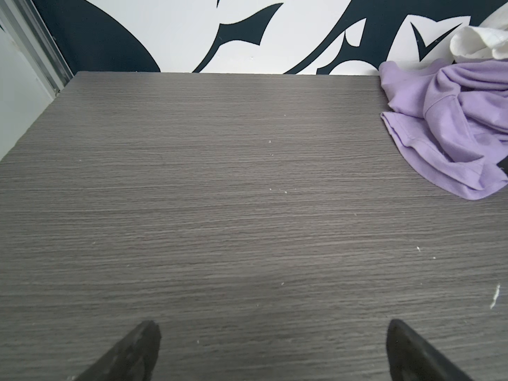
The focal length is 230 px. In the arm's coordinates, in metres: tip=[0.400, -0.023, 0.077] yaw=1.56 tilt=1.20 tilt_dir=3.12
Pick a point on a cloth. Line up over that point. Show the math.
Cloth: at (463, 123)
Where the gripper would land: (262, 368)
Error right in the image ≈ 0.208 m
Error up in the image ≈ 0.193 m
Image right, in the arm's axes = (cos(yaw), sin(yaw)) = (cos(1.56), sin(1.56)) = (0.011, 1.000)
Image up, in the arm's axes = (-sin(yaw), cos(yaw)) = (-1.000, 0.011)
Move = error right · image right + error up · image up = 0.208 · (0.011, 1.000) + 0.193 · (-1.000, 0.011) = (-0.191, 0.210) m
Goal = tip + move = (0.400, -0.023) + (-0.191, 0.210) = (0.209, 0.187) m
Distance to move = √((-0.191)² + 0.210²) = 0.284 m
Lined up before the move (within 0.02 m)? 0.284 ≥ 0.02, so no
